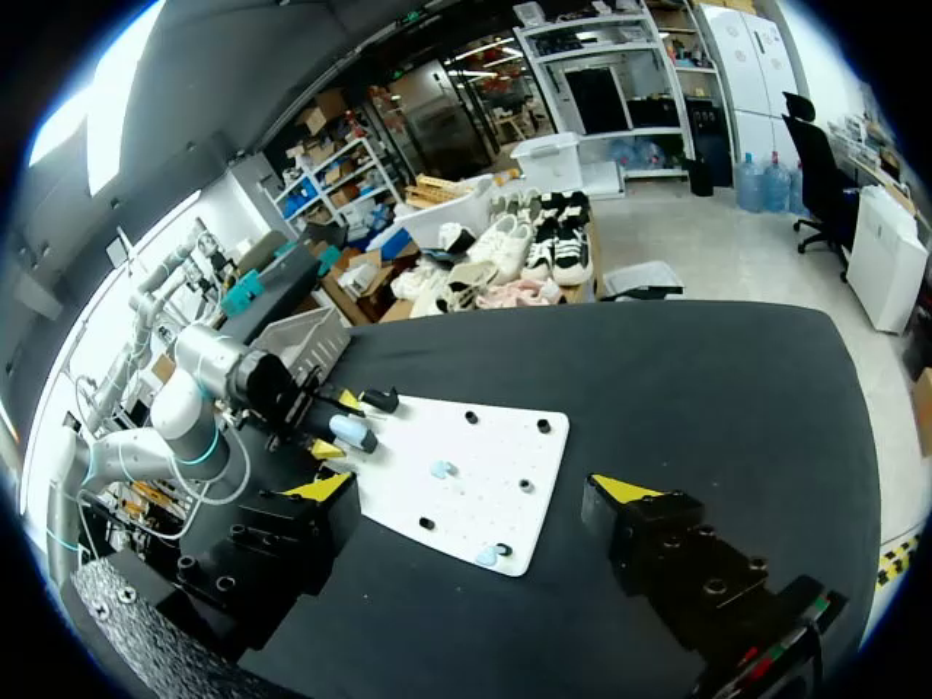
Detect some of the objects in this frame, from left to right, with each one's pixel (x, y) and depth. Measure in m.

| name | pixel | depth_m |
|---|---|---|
| white plastic crate | [310, 353] | 0.499 |
| white sneaker | [460, 290] | 0.845 |
| white plastic bin | [471, 210] | 1.076 |
| white pegboard | [474, 484] | 0.276 |
| white sneaker | [484, 249] | 0.956 |
| white sneaker | [510, 257] | 0.923 |
| black and white sneaker | [539, 264] | 0.847 |
| white plastic bin | [551, 163] | 1.091 |
| black and white sneaker | [573, 264] | 0.783 |

